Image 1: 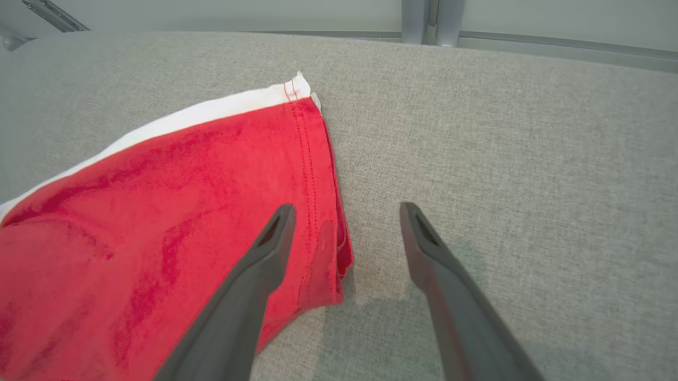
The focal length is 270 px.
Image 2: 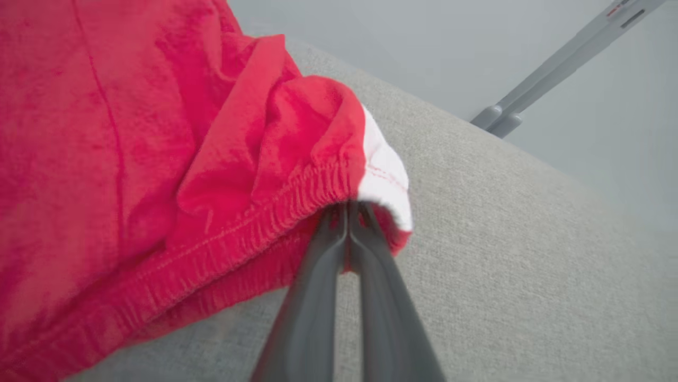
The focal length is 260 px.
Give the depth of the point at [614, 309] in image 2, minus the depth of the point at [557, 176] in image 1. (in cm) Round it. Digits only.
5

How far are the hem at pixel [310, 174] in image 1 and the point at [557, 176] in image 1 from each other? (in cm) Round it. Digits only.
15

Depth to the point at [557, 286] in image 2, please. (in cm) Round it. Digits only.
19

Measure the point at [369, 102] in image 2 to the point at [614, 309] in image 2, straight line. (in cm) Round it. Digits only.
27

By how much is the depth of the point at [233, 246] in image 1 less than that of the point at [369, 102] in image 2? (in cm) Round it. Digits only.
5

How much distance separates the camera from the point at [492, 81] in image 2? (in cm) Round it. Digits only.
52

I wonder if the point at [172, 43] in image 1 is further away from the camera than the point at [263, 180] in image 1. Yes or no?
yes

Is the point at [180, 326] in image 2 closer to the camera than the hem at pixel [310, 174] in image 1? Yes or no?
yes

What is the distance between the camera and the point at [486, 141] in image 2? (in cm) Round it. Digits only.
26

